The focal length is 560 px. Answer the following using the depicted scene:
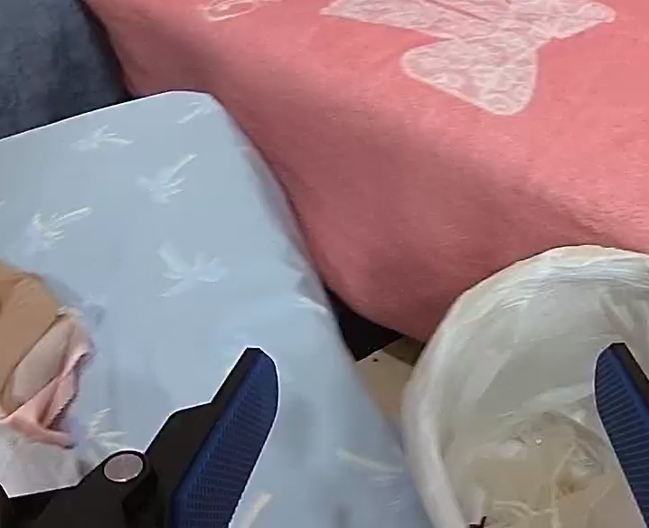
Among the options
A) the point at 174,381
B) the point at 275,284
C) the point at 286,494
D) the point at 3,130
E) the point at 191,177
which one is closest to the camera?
the point at 286,494

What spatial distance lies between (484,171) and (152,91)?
44.3 centimetres

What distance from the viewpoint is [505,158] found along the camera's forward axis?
0.352m

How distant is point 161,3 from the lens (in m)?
0.521

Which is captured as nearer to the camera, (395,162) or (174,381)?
(174,381)

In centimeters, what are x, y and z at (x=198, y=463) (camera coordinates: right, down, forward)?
(-2.1, 3.2, 8.5)

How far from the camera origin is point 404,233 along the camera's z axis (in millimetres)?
439

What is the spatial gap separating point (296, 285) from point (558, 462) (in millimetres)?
261

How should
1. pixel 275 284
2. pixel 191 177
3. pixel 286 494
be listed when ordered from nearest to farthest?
pixel 286 494
pixel 275 284
pixel 191 177

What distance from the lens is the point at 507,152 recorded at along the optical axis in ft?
1.158

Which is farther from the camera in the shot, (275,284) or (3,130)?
(3,130)

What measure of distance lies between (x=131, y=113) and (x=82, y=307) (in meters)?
0.204

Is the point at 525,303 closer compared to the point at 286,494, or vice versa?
the point at 286,494

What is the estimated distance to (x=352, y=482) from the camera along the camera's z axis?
0.256 metres

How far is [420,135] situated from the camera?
0.382 m

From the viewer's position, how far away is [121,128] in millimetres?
440

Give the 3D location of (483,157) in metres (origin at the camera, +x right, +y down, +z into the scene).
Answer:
(0.106, -0.072, 0.359)

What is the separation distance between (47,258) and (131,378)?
4.65 inches

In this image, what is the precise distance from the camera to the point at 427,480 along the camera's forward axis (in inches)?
9.33

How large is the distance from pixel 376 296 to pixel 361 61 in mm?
208

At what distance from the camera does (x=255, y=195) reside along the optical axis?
1.285 ft

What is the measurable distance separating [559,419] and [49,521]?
442 millimetres

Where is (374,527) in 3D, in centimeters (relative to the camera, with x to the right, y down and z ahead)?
(1.8, 12.4, 24.0)
